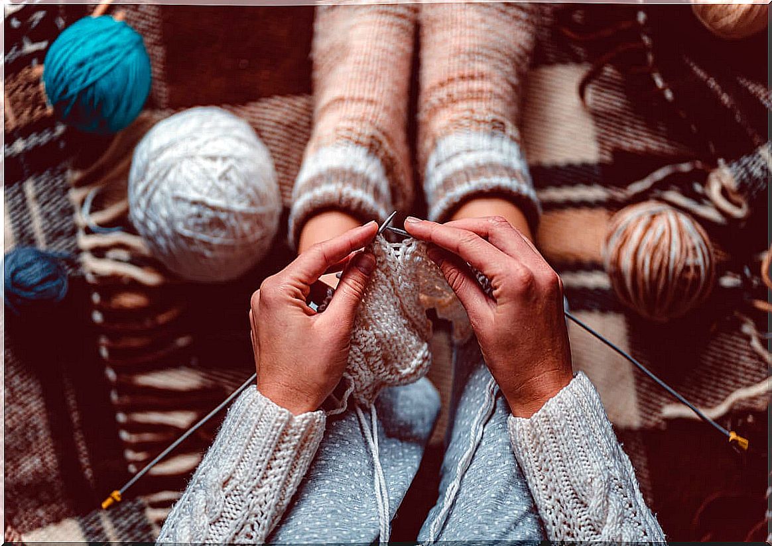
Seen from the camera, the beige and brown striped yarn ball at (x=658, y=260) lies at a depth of 0.70 metres.
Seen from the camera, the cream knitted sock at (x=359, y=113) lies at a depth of 0.74 metres.
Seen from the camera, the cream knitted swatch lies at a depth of 0.61 metres.
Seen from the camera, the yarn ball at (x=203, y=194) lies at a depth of 0.67 metres.
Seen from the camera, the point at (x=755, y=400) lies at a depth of 0.75 metres.
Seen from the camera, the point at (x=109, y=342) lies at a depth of 0.76 metres.
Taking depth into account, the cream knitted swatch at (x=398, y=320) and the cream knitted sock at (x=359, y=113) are 0.22 metres apart.
